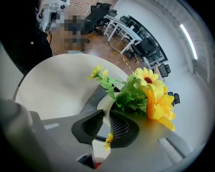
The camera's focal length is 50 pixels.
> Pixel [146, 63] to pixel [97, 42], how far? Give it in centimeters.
320.9 cm
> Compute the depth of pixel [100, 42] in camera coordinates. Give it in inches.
54.0 in
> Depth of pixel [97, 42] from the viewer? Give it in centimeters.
132.2 cm
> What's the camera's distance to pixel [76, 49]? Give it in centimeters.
98.3 cm
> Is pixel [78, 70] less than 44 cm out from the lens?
yes
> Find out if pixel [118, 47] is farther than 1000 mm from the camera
yes
